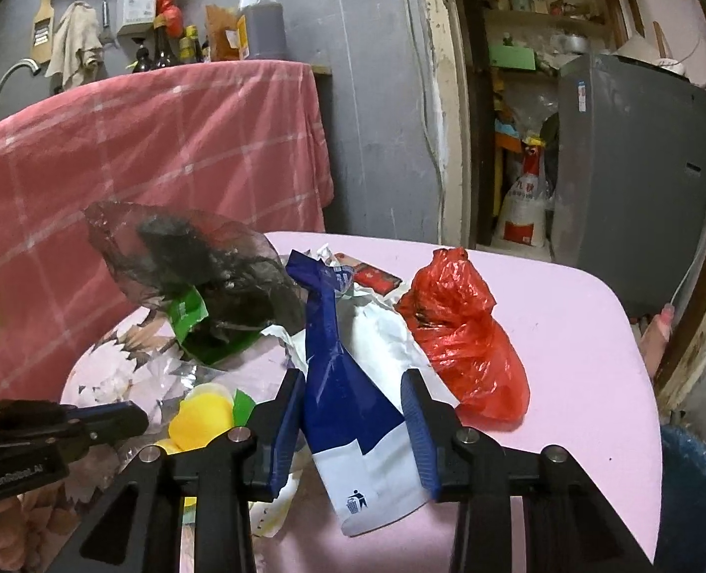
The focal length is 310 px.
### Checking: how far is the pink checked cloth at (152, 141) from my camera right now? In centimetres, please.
It's about 25.4 centimetres away.

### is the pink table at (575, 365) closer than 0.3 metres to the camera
Yes.

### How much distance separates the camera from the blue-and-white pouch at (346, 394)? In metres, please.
Approximately 0.101 metres.

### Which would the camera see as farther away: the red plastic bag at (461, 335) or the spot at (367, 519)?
The red plastic bag at (461, 335) is deeper.

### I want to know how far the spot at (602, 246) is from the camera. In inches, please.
26.9 inches or so.

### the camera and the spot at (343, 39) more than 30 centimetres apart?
Yes.

